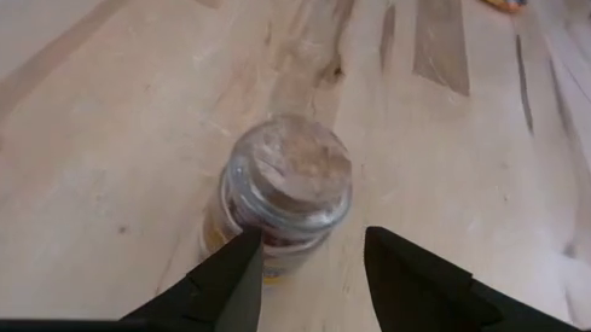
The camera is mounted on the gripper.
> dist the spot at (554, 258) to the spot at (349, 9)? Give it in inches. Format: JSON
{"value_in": 8.1}
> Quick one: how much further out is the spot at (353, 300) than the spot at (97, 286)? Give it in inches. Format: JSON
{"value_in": 1.3}
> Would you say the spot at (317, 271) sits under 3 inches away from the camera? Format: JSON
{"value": false}
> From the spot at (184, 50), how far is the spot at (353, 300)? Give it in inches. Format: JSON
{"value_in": 5.9}
